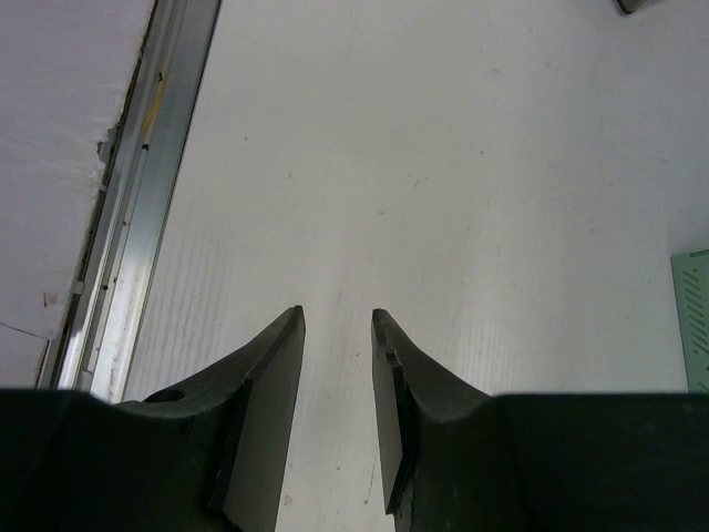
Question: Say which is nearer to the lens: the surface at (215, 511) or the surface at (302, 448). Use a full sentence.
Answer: Of the surface at (302, 448) and the surface at (215, 511), the one nearer the lens is the surface at (215, 511).

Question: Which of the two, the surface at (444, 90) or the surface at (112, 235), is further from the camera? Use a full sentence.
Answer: As for the surface at (444, 90) and the surface at (112, 235), the farther away is the surface at (444, 90).

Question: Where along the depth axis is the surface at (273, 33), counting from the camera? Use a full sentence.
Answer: Measured from the camera, the surface at (273, 33) is 30.0 centimetres away.

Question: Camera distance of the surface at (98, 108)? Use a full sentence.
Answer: The camera's distance to the surface at (98, 108) comes out to 27.1 centimetres.

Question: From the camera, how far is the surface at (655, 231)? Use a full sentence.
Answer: Looking through the camera, the surface at (655, 231) is about 32.4 centimetres away.

